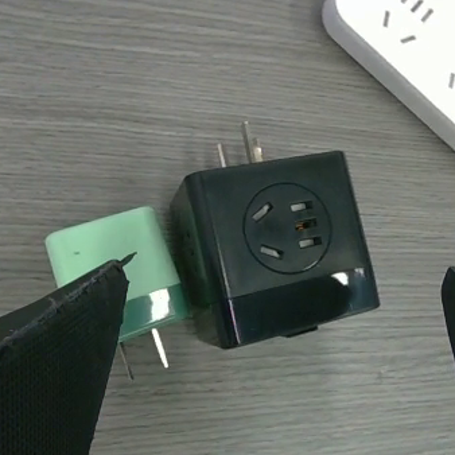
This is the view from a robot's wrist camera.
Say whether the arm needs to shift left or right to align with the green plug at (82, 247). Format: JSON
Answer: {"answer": "left"}
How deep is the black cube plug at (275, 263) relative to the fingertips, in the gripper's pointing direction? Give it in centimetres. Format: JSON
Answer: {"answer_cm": 1.9}
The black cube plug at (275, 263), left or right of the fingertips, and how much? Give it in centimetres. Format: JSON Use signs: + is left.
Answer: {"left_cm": 0.5}
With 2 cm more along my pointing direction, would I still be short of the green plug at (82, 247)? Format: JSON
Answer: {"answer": true}
